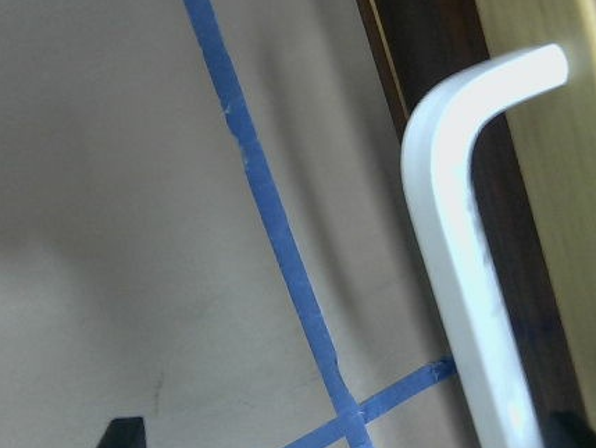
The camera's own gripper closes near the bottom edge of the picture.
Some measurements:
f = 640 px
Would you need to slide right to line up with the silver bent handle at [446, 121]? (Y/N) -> Y
